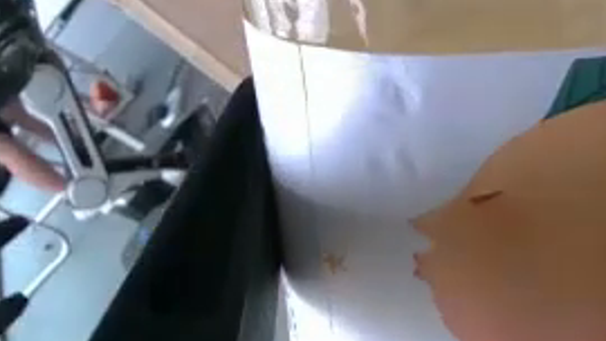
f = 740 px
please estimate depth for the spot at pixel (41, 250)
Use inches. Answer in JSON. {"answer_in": 133.6}
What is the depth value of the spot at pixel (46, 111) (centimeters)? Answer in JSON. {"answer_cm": 203.8}
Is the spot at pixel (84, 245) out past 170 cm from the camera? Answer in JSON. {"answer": true}
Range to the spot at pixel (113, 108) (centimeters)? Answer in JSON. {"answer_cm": 333.0}
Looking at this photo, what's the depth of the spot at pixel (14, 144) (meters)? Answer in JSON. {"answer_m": 2.908}
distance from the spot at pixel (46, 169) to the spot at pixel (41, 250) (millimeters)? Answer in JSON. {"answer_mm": 667}
